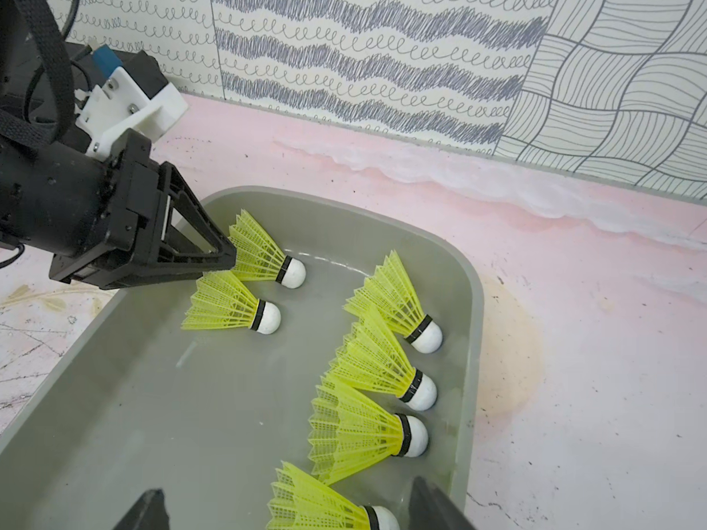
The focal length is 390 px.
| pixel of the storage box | (x=474, y=333) |
